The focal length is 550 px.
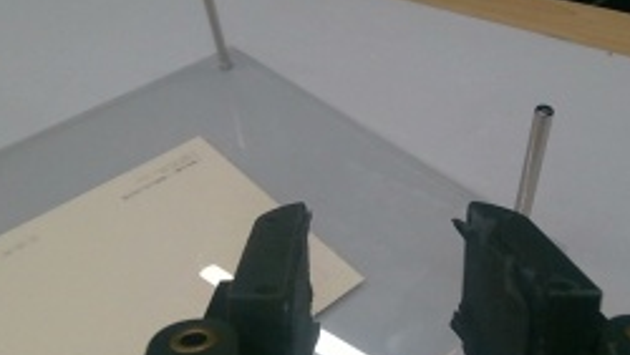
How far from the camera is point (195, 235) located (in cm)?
24.6

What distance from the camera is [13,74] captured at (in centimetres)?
37.8

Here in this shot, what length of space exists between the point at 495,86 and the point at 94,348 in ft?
0.802

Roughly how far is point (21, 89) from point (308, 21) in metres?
0.195

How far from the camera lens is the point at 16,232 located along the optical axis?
0.847 feet

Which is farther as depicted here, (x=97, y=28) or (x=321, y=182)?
(x=97, y=28)

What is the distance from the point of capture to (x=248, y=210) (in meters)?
0.254

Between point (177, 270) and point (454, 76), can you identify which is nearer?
point (177, 270)

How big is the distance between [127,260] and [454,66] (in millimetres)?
218

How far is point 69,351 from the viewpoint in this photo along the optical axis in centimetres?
20.6

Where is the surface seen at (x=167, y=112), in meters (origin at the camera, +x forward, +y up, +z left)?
(0.324, 0.037, 0.085)

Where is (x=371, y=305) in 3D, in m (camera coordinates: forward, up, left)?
(0.207, -0.049, -0.022)

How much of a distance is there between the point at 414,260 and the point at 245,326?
159mm

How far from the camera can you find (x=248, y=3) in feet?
1.413

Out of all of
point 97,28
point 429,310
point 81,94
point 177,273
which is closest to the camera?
point 429,310

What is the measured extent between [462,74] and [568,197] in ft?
0.377

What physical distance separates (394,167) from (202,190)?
0.307ft

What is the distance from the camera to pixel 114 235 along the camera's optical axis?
0.251m

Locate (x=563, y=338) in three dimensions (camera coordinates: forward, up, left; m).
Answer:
(0.069, -0.021, -0.032)

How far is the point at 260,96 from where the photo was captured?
1.075 feet

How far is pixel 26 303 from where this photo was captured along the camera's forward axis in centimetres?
22.6

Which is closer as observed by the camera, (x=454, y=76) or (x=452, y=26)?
(x=454, y=76)

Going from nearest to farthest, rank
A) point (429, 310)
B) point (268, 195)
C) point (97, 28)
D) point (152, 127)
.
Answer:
point (429, 310)
point (268, 195)
point (152, 127)
point (97, 28)
